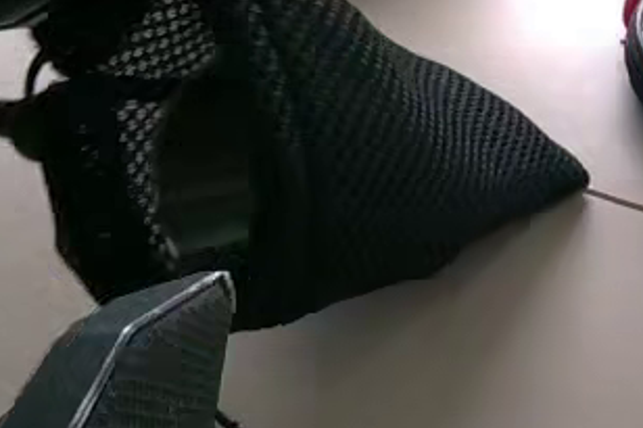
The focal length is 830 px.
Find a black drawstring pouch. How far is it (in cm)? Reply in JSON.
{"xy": [232, 78], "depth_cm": 17.1}
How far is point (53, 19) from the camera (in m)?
0.177
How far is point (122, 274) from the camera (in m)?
0.174
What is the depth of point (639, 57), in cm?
29.0
